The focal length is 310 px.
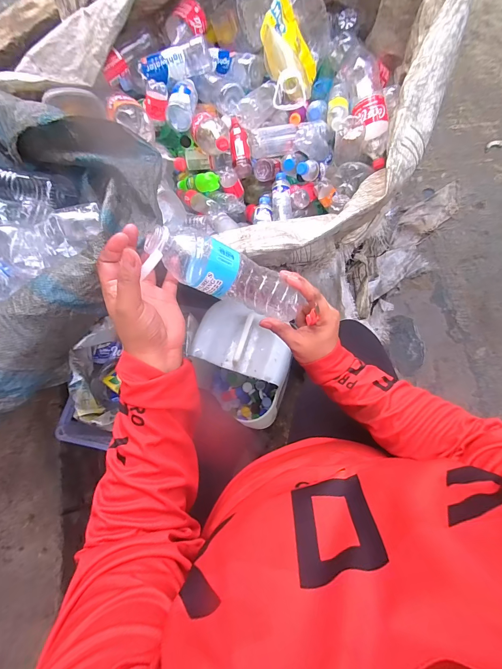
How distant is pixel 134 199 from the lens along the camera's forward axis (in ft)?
1.787

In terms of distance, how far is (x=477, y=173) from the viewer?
4.329 ft

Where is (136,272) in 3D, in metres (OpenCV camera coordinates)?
(-0.095, -0.053, 0.261)

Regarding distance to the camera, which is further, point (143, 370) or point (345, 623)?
point (143, 370)

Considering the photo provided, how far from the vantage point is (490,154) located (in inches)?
51.93

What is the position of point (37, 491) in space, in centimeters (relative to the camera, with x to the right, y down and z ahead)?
(-51.1, 37.5, 76.8)

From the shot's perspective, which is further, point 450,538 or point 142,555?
point 142,555

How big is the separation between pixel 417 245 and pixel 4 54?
85.14 inches

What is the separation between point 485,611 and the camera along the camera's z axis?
0.159 meters

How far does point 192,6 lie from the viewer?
0.863m

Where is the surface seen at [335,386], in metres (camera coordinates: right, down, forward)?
(0.107, 0.064, 0.388)

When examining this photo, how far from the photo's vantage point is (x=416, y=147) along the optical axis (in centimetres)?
60.6

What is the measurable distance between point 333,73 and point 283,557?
1236 millimetres

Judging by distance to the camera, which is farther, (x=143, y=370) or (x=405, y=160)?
(x=405, y=160)

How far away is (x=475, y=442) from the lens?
0.315 m

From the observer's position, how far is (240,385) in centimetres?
101.5

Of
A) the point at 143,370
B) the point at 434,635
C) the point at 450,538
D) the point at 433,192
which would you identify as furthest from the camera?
the point at 433,192

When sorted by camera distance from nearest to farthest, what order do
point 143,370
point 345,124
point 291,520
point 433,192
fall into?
1. point 291,520
2. point 143,370
3. point 345,124
4. point 433,192

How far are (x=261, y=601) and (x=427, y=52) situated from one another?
3.018 feet

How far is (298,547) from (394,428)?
19.6 cm

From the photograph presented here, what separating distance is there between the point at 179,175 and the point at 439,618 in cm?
110.9

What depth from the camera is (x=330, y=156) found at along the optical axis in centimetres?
86.8

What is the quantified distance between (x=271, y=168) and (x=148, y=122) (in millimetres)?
337
